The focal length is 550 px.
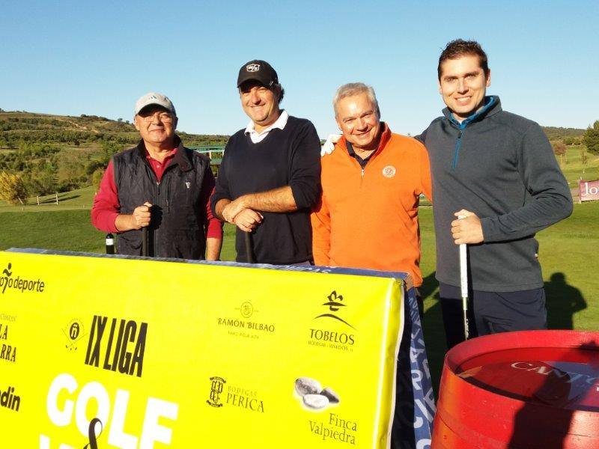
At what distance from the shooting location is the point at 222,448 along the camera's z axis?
2.28 meters

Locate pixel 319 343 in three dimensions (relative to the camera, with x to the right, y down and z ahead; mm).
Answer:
(76, 453, 2100)

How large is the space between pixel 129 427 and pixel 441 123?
2.17 metres

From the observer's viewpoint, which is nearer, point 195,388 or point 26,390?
point 195,388

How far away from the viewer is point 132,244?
13.1 feet

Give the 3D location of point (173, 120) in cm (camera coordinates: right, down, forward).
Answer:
(-94, -78, 411)

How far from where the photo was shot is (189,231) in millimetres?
4012

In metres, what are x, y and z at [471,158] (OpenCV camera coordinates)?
(0.83, -0.32, 2.64)

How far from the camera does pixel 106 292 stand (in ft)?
9.13

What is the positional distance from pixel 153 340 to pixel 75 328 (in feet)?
1.75

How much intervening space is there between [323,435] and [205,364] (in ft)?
2.07

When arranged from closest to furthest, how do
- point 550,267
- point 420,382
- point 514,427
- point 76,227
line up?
point 514,427 < point 420,382 < point 550,267 < point 76,227

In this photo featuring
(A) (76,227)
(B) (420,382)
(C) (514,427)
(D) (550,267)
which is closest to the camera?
(C) (514,427)

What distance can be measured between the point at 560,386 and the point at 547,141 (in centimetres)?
140

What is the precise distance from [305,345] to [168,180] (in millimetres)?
2204

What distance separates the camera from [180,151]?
13.2ft

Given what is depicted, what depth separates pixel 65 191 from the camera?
48.3 metres

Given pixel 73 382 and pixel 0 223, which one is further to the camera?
pixel 0 223

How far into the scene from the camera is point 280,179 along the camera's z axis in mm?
3482

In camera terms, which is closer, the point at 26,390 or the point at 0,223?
the point at 26,390

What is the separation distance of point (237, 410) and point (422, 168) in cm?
159

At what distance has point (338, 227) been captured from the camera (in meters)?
3.11

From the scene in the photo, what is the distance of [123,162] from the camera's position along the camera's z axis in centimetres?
402
